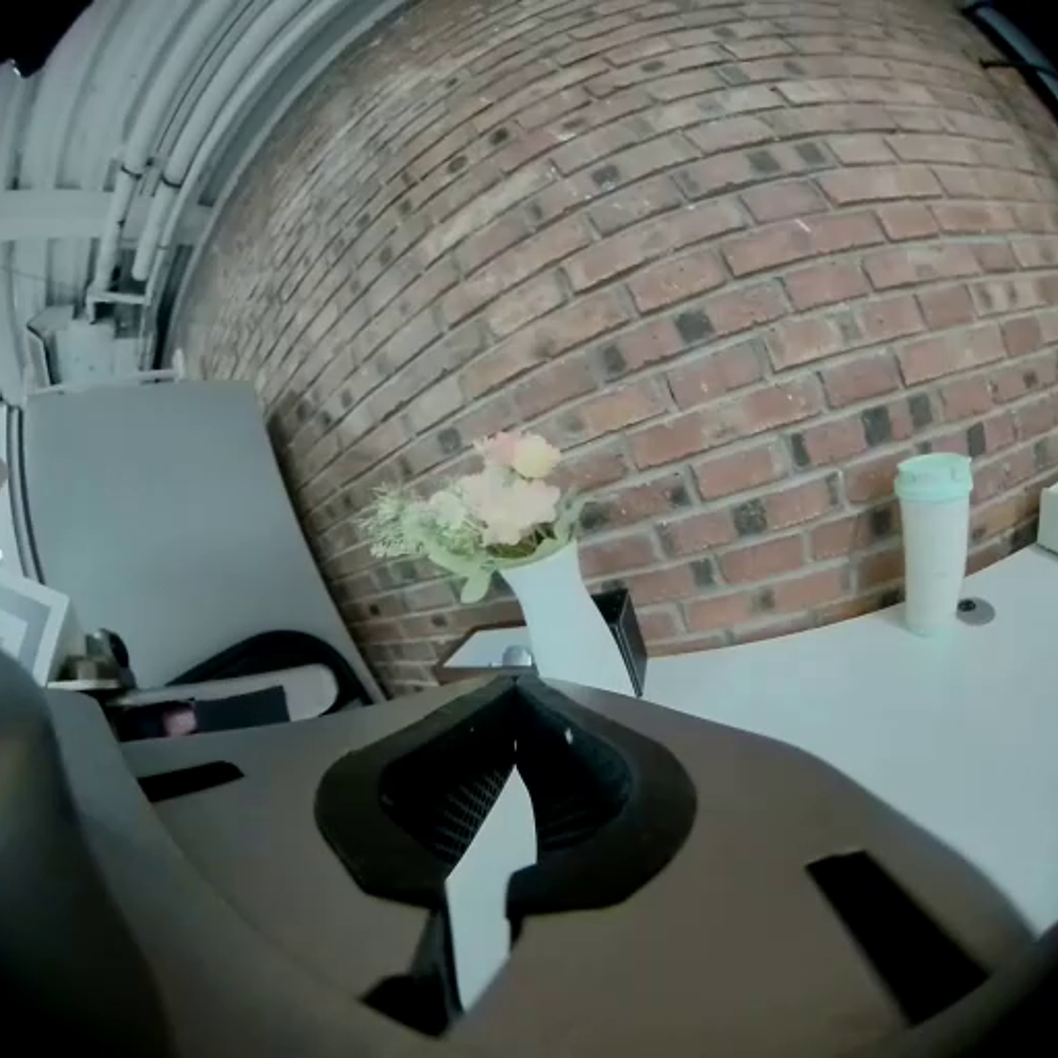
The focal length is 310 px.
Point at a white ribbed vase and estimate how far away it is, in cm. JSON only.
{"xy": [573, 645], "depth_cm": 28.9}
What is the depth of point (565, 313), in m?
0.346
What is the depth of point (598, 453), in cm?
38.5
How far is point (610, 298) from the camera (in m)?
0.320
